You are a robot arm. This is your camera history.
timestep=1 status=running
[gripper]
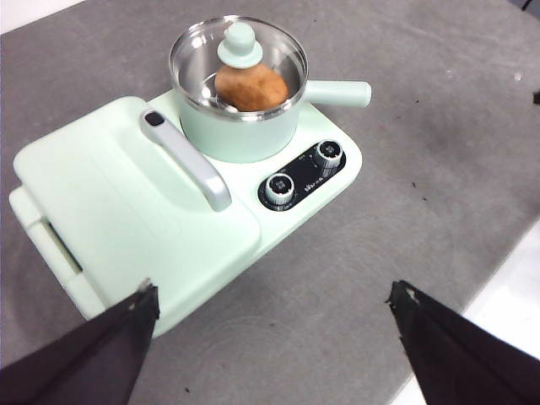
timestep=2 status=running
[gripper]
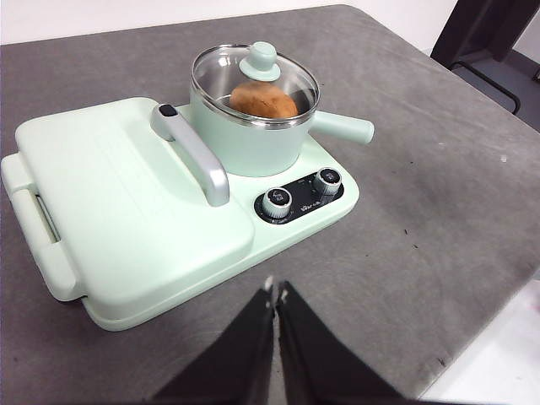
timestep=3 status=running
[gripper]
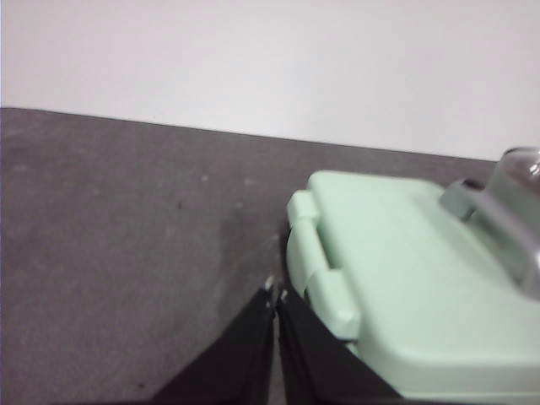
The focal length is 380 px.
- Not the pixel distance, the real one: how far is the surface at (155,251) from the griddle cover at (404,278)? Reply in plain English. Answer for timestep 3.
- The real-world distance between the surface at (155,251) and the griddle cover at (404,278) is approximately 254 millimetres.
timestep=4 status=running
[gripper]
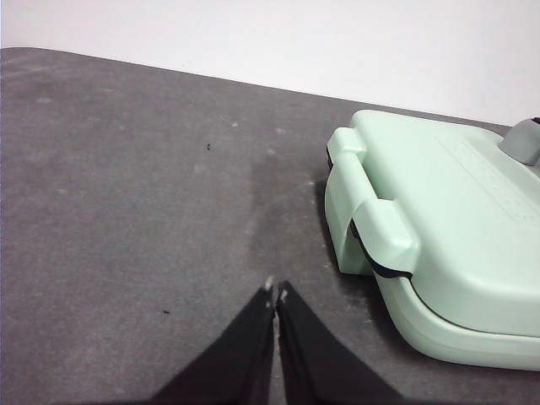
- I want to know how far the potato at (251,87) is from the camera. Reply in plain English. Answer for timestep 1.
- The range from the camera to the potato at (251,87) is 431 millimetres.
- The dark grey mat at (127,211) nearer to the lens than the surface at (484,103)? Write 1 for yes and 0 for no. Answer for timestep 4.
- 1
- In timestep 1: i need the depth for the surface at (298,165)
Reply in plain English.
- By my estimate, the surface at (298,165) is 482 millimetres from the camera.
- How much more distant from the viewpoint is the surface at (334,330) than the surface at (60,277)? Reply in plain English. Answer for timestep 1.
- From the viewpoint, the surface at (334,330) is farther than the surface at (60,277) by approximately 68 millimetres.
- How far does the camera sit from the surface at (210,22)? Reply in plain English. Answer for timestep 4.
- The surface at (210,22) sits 637 millimetres from the camera.
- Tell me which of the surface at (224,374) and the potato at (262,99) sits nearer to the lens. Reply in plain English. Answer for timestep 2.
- Of the surface at (224,374) and the potato at (262,99), the lower depth value goes to the surface at (224,374).
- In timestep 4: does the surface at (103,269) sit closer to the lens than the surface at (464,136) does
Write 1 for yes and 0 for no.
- 1
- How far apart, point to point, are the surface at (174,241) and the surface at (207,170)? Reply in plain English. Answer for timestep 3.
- The distance separating the surface at (174,241) and the surface at (207,170) is roughly 181 millimetres.
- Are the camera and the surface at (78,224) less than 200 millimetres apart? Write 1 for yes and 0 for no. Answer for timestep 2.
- 0
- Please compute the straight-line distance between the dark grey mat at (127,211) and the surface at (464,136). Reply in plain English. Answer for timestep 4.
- In the real scene, the dark grey mat at (127,211) and the surface at (464,136) are separated by 323 millimetres, point to point.
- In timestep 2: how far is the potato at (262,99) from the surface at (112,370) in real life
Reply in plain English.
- The surface at (112,370) and the potato at (262,99) sit about 326 millimetres from each other.
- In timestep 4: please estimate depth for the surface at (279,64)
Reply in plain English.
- The depth of the surface at (279,64) is 680 millimetres.
